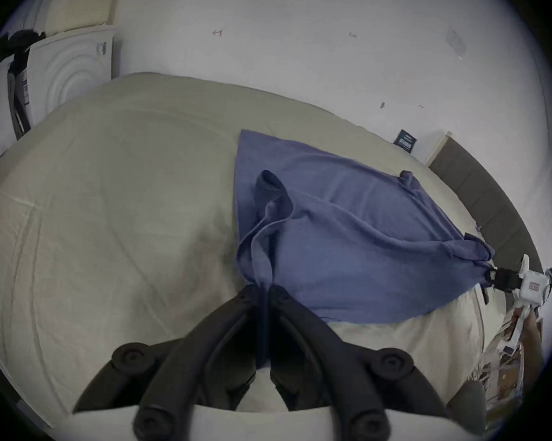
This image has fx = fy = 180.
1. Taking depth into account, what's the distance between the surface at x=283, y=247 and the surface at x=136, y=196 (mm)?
Somewhere around 176 millimetres.
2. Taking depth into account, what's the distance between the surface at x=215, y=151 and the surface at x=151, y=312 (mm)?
Somewhere around 234 millimetres.
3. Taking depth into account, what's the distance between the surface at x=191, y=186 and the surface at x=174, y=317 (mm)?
Somewhere around 149 millimetres.
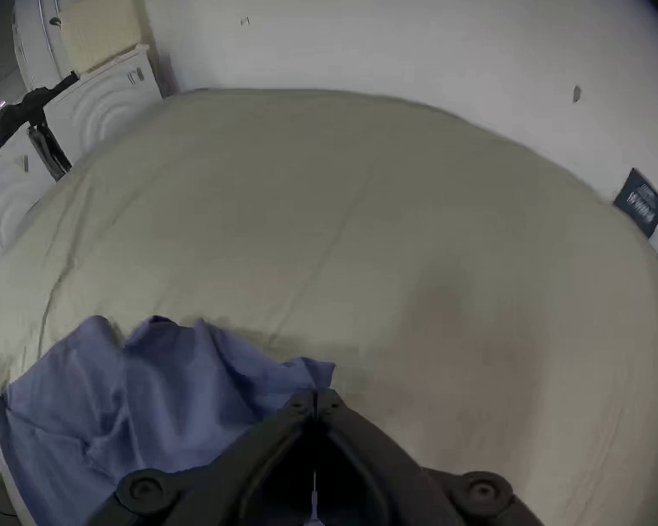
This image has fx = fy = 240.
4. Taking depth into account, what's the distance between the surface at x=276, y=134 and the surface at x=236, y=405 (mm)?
Somewhere around 406 millimetres.
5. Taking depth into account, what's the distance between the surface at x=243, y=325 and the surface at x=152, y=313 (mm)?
Somewhere around 98 millimetres.
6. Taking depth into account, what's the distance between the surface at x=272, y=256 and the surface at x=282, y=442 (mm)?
Somewhere around 171 millimetres.
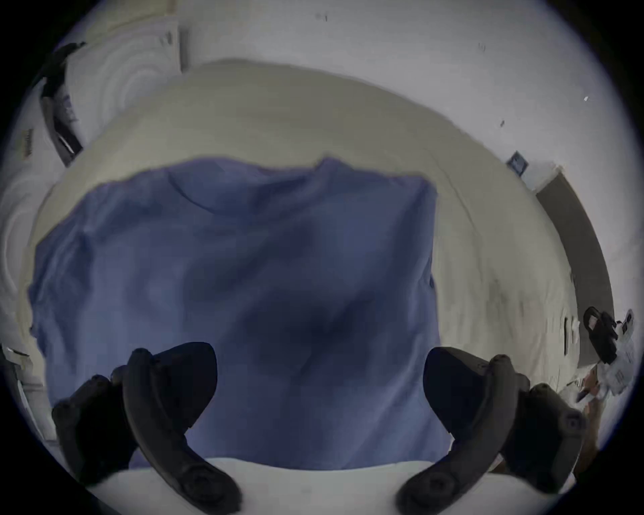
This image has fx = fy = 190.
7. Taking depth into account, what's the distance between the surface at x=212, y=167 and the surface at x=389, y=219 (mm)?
Somewhere around 194 millimetres.
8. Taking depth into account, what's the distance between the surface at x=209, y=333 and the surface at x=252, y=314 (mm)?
Somewhere around 35 millimetres.
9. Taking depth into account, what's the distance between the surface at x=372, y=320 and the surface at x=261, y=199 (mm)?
Somewhere around 141 millimetres.
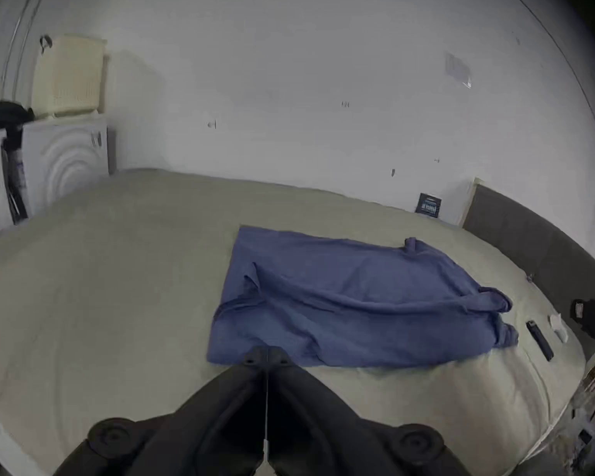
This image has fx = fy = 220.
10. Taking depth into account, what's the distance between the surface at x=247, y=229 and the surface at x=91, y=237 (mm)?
Somewhere around 364 millimetres.
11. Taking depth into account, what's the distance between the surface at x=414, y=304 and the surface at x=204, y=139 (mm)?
Somewhere around 1142 millimetres.
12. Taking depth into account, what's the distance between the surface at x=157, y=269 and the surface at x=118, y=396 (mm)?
Somewhere around 219 millimetres.
